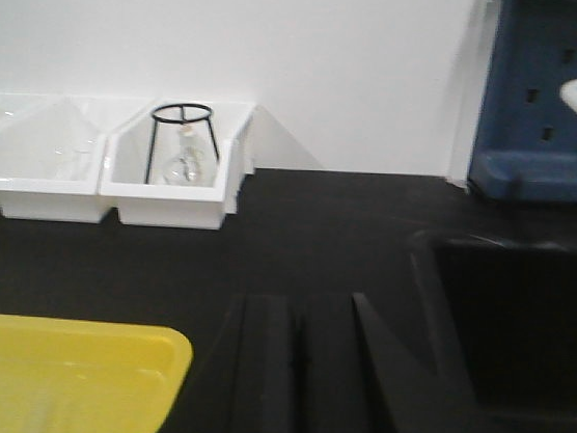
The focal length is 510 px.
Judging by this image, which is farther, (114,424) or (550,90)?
(550,90)

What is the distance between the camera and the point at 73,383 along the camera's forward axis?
1.422 ft

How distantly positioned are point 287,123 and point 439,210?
0.27 m

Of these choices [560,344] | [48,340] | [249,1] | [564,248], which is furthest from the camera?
[249,1]

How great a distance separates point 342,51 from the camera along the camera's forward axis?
29.26 inches

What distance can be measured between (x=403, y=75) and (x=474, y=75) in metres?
0.10

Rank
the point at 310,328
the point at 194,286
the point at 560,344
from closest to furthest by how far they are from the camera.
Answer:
1. the point at 310,328
2. the point at 194,286
3. the point at 560,344

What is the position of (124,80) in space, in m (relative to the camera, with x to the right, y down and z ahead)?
(-0.257, -0.213, 0.801)

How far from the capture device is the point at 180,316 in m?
0.51

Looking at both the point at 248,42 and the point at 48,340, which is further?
the point at 248,42

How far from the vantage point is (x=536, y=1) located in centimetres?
65.6

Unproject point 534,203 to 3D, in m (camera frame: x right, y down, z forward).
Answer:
(0.343, -0.019, 0.716)

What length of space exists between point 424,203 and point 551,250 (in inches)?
6.83

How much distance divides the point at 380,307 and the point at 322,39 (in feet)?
1.35

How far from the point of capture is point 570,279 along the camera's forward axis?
0.63 meters

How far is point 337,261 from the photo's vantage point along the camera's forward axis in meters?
0.60

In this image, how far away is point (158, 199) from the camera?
633 mm

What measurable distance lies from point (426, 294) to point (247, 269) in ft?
0.64

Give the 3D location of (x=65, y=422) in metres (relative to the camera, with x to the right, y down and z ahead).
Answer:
(-0.168, 0.155, 0.401)

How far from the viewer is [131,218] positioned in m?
0.67

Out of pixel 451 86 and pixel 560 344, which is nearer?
pixel 560 344

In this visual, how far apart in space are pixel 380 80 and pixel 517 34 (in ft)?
0.62

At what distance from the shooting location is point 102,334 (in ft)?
1.45
